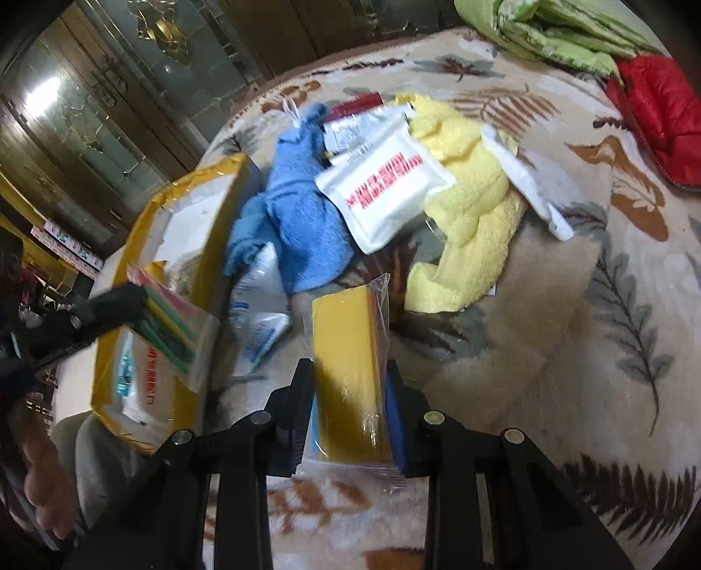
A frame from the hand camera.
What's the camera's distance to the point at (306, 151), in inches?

About 7.9 inches.

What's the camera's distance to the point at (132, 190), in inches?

About 46.0 inches.

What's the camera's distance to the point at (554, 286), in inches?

About 4.9 inches.

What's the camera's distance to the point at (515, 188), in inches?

About 5.0 inches.

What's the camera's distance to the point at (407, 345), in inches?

About 6.0 inches.

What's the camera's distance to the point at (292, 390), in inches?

About 3.7 inches.

